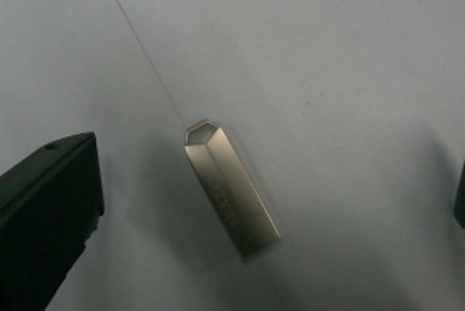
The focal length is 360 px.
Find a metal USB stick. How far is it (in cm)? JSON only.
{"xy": [233, 187], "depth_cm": 10.3}
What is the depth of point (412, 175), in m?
0.10
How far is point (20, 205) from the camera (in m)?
0.06
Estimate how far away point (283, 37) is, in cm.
10.7
